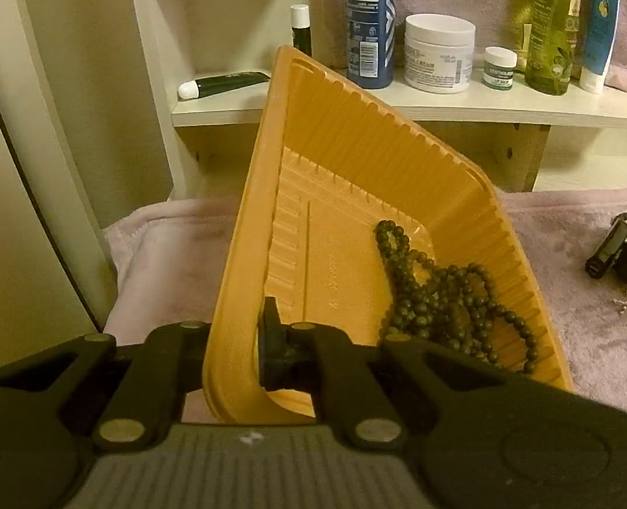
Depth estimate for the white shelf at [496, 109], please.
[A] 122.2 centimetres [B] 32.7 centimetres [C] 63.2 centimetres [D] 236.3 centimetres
B
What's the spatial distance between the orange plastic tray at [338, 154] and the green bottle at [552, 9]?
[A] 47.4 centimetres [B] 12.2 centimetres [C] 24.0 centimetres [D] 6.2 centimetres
C
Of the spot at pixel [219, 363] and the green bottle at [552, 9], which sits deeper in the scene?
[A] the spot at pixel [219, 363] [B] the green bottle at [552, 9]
B
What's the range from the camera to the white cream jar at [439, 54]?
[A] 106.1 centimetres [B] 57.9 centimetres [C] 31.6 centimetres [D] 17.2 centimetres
C
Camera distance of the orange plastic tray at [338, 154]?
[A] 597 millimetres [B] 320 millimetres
B
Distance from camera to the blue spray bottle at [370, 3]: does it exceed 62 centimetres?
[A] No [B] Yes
A
